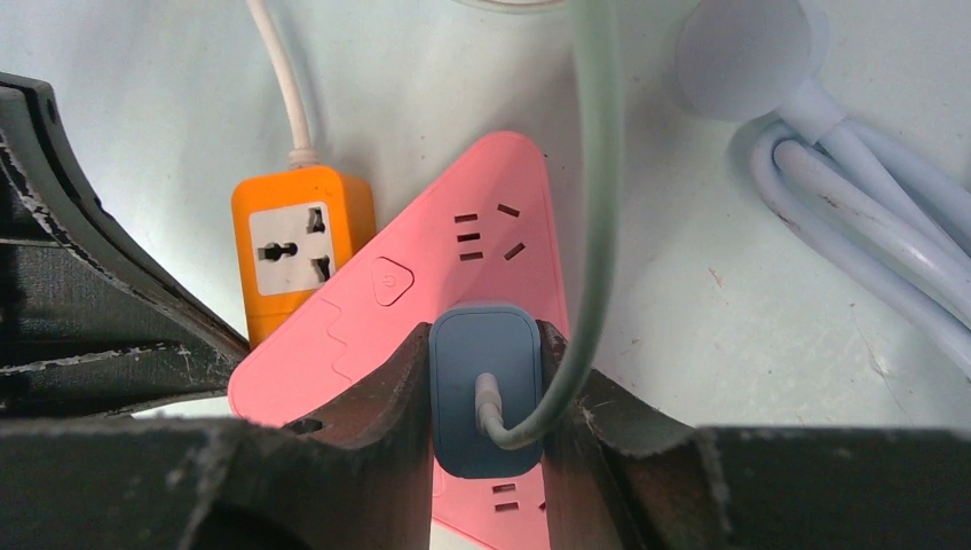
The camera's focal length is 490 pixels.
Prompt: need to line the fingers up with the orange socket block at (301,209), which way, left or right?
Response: Pretty sure it's left.

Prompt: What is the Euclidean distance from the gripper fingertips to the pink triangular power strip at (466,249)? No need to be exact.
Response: Something like 27 millimetres.

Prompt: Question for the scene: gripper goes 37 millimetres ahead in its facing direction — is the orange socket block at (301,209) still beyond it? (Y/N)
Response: Y

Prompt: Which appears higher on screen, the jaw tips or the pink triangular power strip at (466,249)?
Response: In the image, the pink triangular power strip at (466,249) appears higher than the jaw tips.

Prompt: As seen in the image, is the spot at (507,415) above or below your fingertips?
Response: The spot at (507,415) appears below the fingertips in the image.

